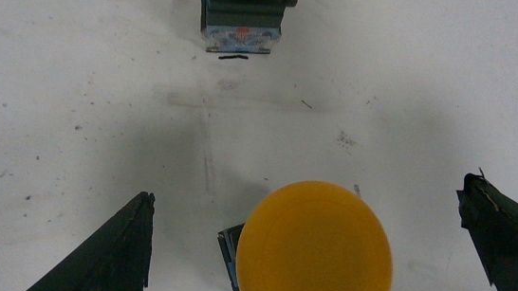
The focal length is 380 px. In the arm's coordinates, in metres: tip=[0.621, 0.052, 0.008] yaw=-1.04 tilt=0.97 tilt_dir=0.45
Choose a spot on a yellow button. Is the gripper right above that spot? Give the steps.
Yellow button: at (316, 257)
Where the gripper would land: (292, 193)
Offset right in the image ≈ 0.003 m
Offset up in the image ≈ -0.017 m
Image right, in the arm's axes = (cos(yaw), sin(yaw)) = (cos(-1.04), sin(-1.04)) = (0.506, -0.862)
Image up, in the arm's axes = (-sin(yaw), cos(yaw)) = (0.862, 0.506)
Move = offset right × image right + offset up × image up = 0.003 × (0.506, -0.862) + (-0.017) × (0.862, 0.506) = (-0.013, -0.011) m
Goal = tip + move = (0.621, 0.052) + (-0.013, -0.011) = (0.608, 0.041) m
Length of the move = √((-0.013)² + (-0.011)²) = 0.017 m
Lined up (within 0.02 m)? 0.017 < 0.02, so yes
